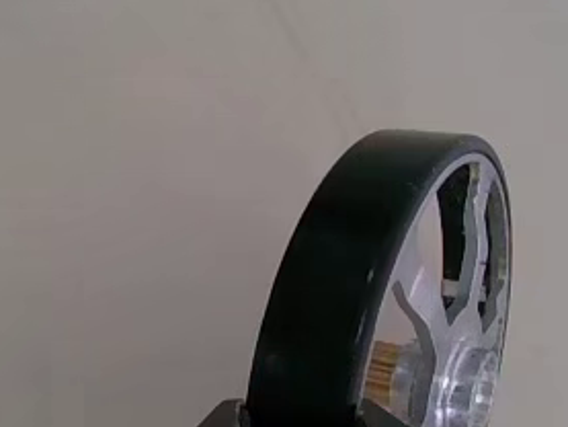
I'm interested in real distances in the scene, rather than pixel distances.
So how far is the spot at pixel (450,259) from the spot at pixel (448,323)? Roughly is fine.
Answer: 1 cm
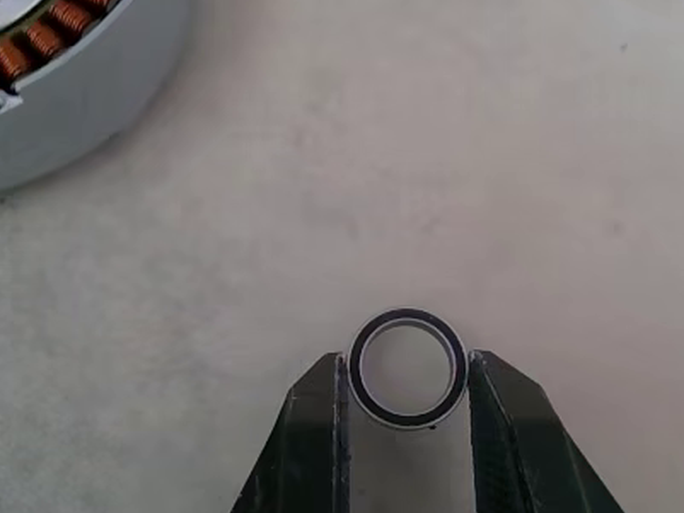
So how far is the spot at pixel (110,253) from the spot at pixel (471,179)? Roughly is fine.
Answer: 7 cm
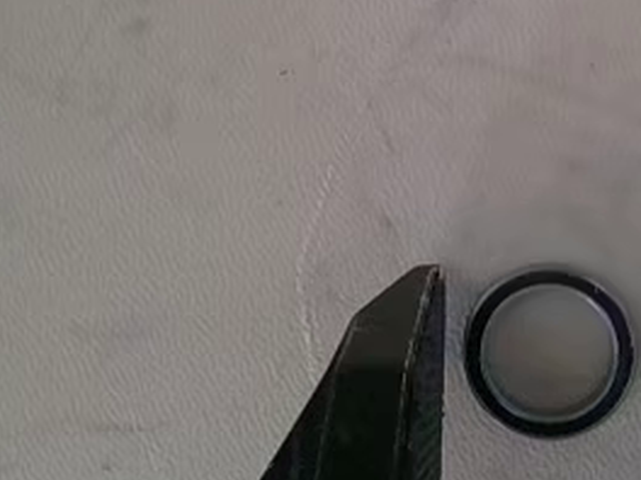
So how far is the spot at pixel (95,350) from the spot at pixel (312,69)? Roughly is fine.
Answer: 4 cm
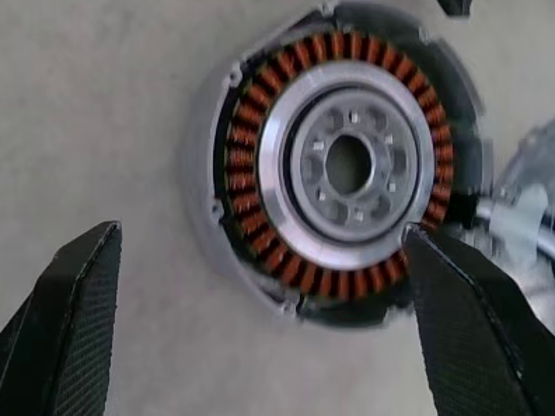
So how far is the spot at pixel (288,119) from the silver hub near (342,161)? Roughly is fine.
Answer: 3 cm
